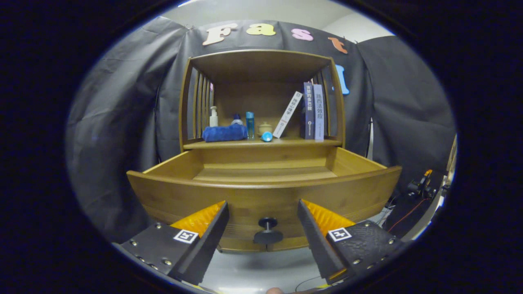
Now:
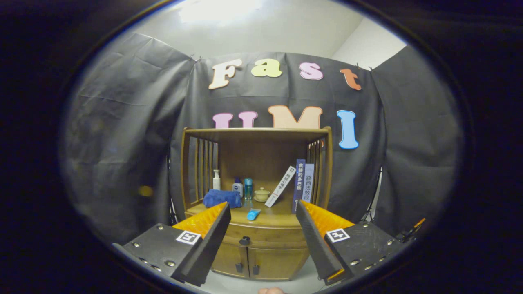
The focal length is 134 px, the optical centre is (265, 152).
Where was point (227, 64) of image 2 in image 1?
[222, 27]
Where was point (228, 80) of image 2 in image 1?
[224, 37]
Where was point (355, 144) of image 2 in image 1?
[347, 91]
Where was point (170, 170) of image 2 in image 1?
[158, 122]
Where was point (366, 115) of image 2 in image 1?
[353, 73]
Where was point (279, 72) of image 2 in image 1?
[273, 33]
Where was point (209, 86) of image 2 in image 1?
[203, 43]
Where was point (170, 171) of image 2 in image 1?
[158, 123]
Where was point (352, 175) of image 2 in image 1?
[347, 118]
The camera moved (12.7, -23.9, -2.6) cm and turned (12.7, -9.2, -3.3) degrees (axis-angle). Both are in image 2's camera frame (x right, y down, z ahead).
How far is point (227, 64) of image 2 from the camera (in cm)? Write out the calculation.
Same point in image 1: (222, 27)
Lens distortion: too large to triangulate
Estimated depth ~ 86.5 cm
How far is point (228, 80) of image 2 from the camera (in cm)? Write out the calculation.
Same point in image 1: (224, 37)
Lens distortion: too large to triangulate
Estimated depth ~ 85.6 cm
